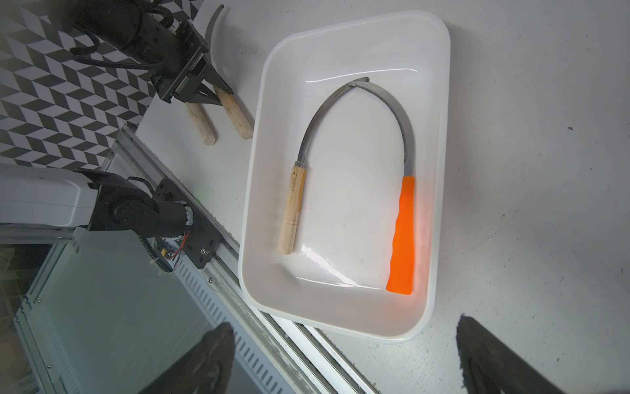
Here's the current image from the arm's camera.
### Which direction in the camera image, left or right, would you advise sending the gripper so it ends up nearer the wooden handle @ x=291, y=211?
left

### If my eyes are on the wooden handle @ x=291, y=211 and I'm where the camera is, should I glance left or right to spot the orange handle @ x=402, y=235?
right

